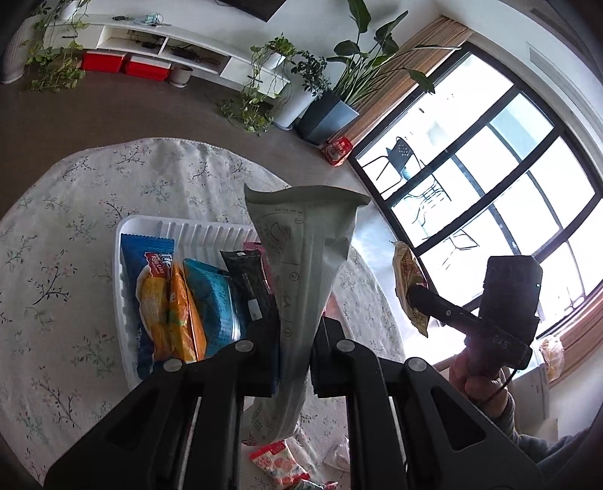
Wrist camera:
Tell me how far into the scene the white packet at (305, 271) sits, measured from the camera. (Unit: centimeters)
Roughly 8.8 cm.
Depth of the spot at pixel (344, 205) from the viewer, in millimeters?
Roughly 97 mm.
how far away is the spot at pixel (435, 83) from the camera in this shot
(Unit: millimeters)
Roughly 1804 mm.
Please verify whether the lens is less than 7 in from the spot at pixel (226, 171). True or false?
False.
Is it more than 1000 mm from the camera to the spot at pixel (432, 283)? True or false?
True.
